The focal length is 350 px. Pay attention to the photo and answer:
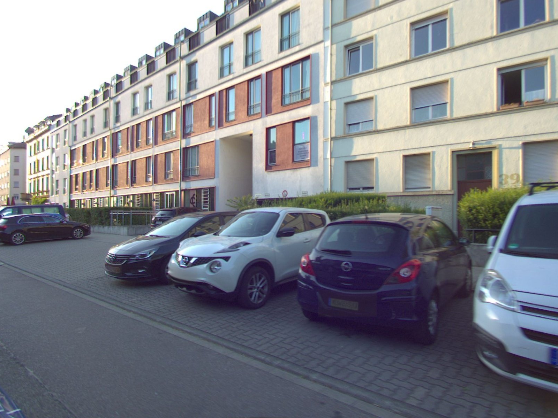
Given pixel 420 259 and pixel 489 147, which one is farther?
pixel 489 147

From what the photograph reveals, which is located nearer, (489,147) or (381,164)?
(489,147)

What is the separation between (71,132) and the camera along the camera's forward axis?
4788 cm

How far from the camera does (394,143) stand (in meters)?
16.9

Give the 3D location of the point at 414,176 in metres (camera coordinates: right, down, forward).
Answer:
(6.31, -1.48, 16.54)

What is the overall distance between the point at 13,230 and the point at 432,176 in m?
19.5

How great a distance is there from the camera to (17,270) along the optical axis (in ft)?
32.0

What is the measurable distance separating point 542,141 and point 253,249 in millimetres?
13584

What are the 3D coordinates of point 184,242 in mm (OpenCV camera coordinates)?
(-1702, 582, 6165)

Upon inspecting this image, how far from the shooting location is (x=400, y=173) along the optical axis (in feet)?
55.1

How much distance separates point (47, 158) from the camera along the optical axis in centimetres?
5683

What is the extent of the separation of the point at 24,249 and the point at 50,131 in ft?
167

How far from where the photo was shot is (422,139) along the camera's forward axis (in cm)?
1616

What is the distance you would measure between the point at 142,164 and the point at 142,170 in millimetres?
534

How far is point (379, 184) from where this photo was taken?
17385 millimetres

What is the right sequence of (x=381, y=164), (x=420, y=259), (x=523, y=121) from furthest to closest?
(x=381, y=164) > (x=523, y=121) > (x=420, y=259)

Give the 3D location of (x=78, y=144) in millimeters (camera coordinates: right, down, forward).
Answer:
(-27359, -8522, 46053)

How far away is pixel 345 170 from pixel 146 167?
72.4ft

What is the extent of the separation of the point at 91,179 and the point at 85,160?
3.08 metres

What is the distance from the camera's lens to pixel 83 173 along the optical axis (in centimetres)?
4505

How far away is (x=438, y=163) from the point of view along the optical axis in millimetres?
15734

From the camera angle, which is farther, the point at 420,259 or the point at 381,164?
the point at 381,164

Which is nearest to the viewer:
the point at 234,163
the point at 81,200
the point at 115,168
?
the point at 234,163
